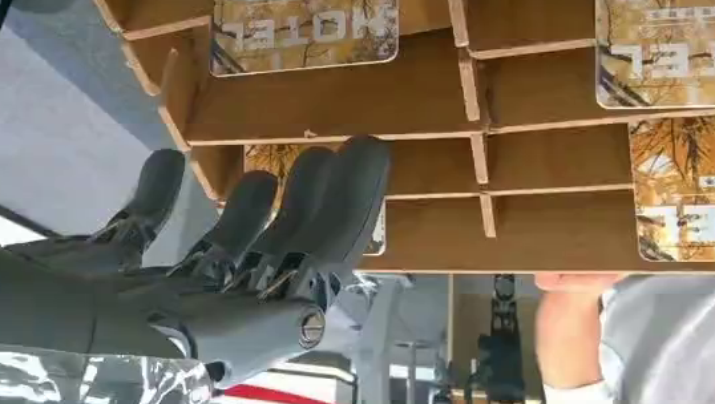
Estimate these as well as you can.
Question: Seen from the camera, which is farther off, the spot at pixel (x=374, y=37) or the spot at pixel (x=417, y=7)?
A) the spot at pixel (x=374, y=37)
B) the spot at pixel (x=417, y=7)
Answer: B

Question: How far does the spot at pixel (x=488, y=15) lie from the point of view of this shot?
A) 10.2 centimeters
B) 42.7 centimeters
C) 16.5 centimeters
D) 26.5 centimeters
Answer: C

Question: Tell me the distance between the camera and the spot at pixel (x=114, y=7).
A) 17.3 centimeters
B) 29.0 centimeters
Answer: A

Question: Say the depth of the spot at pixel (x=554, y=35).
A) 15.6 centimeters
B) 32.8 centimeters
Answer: A

